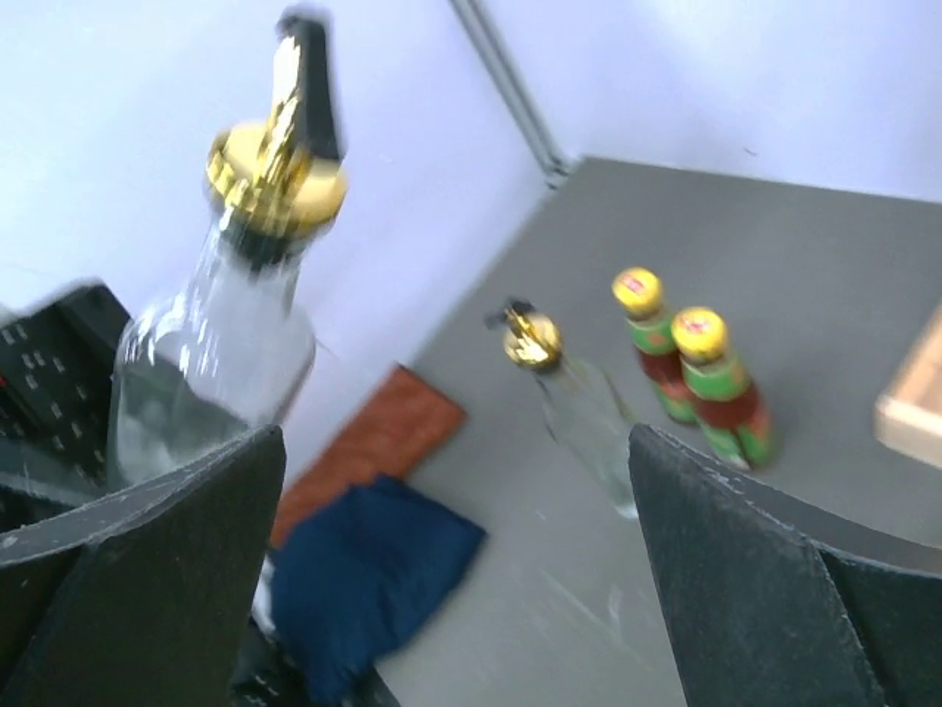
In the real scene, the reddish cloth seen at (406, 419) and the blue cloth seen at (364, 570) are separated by 205 mm, point to point.
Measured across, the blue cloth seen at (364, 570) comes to 215 mm.
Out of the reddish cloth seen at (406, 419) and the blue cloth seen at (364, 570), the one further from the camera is the reddish cloth.
